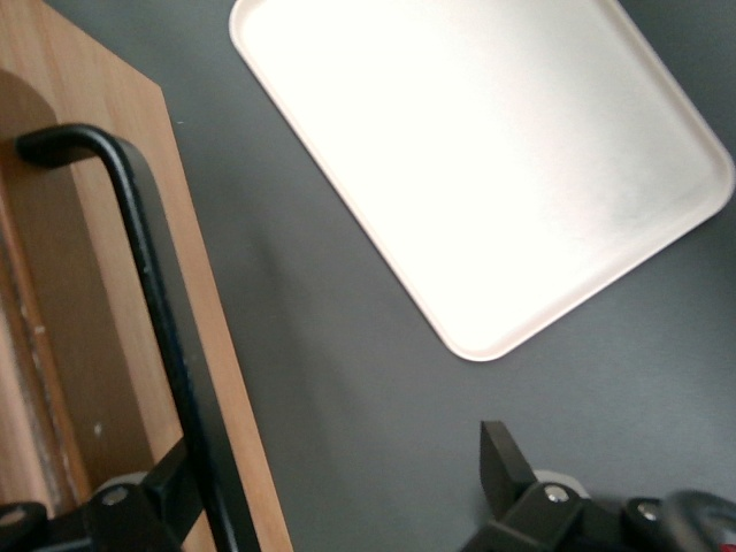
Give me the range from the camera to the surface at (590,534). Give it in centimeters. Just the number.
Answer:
9.0
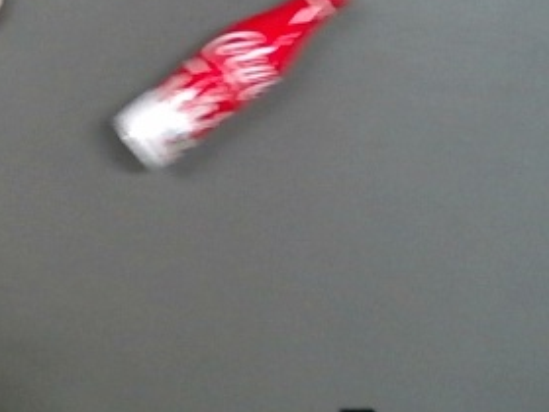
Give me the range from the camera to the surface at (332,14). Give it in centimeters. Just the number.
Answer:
58.9
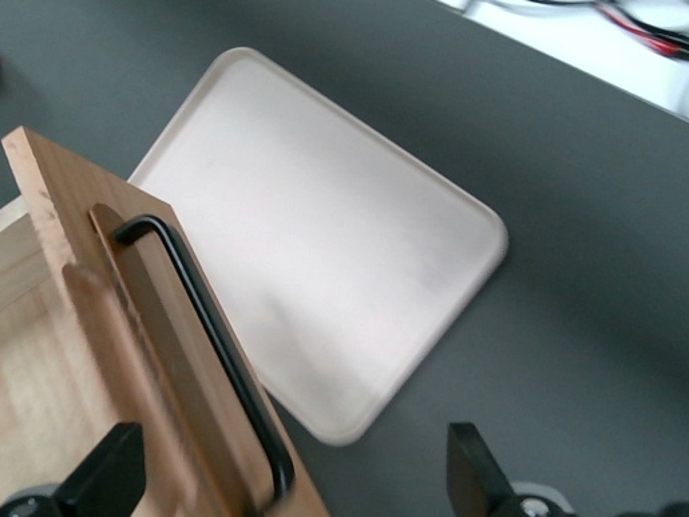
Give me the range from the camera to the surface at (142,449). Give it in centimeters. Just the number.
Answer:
13.7
